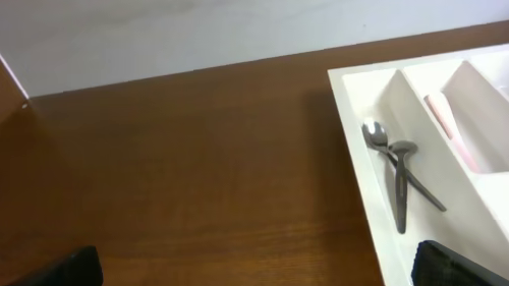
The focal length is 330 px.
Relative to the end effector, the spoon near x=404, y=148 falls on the right.
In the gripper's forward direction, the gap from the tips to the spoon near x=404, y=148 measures 26.5 cm.
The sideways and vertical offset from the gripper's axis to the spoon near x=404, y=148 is 16.5 cm to the right and 9.8 cm down.
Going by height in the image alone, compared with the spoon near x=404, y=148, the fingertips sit lower.
